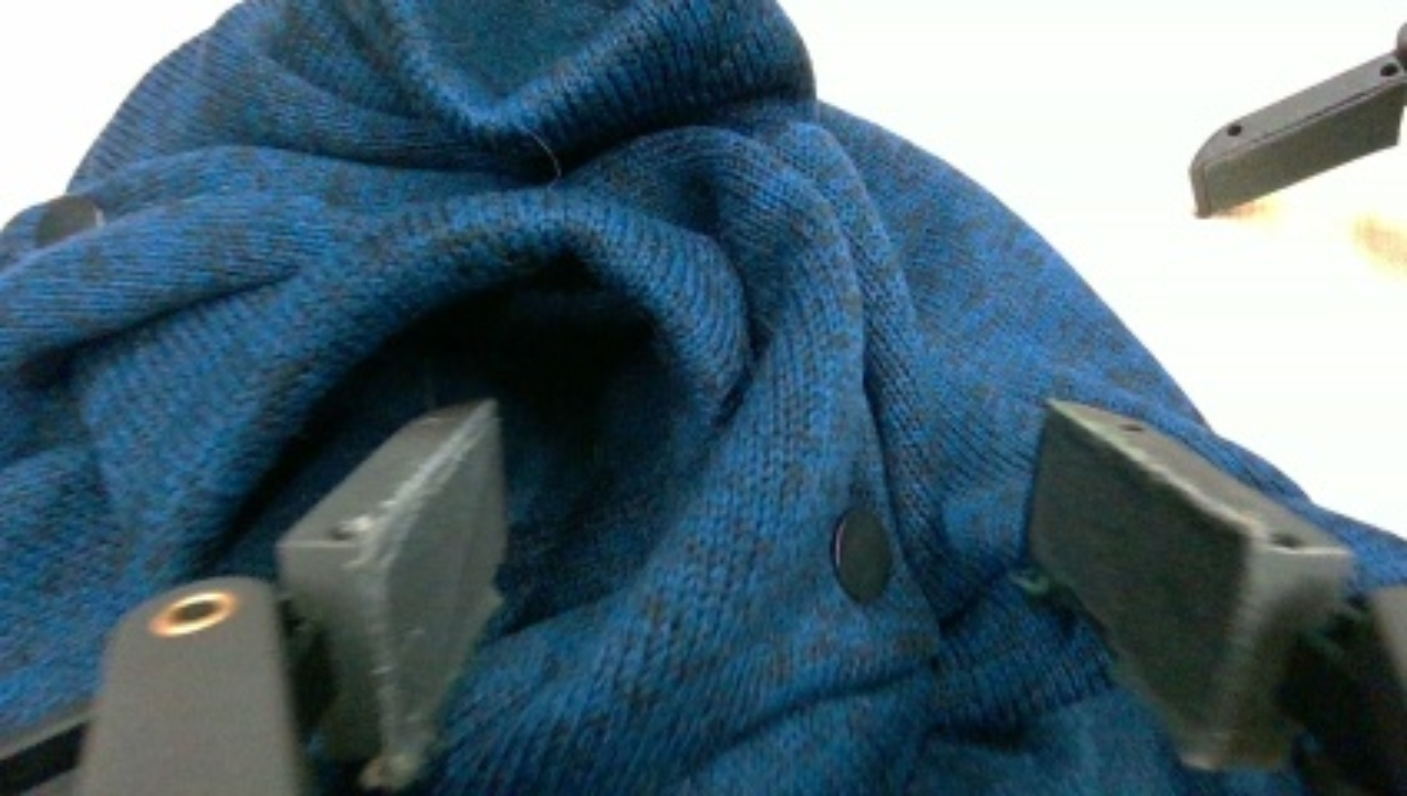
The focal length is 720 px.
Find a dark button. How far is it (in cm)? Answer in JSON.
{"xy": [861, 552], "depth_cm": 9.5}
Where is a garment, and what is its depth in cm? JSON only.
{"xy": [665, 300], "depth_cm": 9.0}
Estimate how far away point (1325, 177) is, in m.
0.204
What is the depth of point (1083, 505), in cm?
8.7
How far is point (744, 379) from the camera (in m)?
0.094
